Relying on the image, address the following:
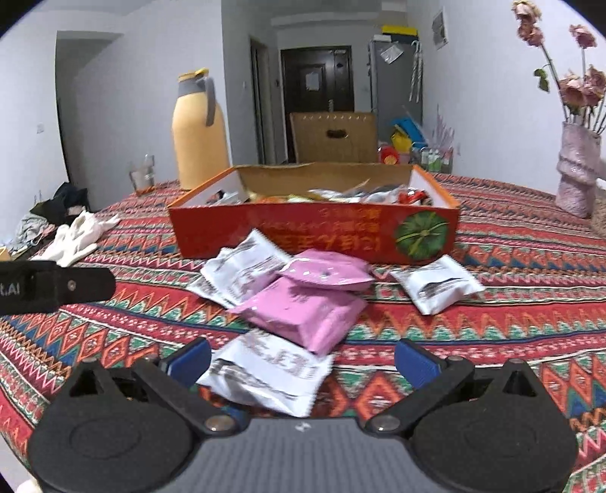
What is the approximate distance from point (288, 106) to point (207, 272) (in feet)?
16.192

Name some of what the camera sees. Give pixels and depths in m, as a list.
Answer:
- red carton (314,231): 0.289 m

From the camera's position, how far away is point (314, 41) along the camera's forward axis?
3.504 metres

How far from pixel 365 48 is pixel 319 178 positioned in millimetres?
4725

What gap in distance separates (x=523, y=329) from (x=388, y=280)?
5.71 inches

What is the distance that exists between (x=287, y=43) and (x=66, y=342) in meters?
5.173

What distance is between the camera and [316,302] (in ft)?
0.706

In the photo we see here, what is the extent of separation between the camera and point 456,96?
1491 mm

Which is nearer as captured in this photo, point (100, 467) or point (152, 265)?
point (100, 467)

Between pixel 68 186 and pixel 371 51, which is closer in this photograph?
pixel 68 186

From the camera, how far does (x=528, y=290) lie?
0.239 m

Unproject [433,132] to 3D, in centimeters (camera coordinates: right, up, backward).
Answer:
(119.7, 130.4, -217.2)

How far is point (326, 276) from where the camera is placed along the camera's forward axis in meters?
0.221

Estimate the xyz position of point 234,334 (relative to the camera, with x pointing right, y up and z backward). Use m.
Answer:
(-0.057, -0.049, -0.221)

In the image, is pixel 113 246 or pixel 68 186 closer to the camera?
pixel 113 246

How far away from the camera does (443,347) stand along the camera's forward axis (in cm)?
19.3

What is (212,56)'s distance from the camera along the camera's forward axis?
2095mm

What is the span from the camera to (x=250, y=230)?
0.298 metres
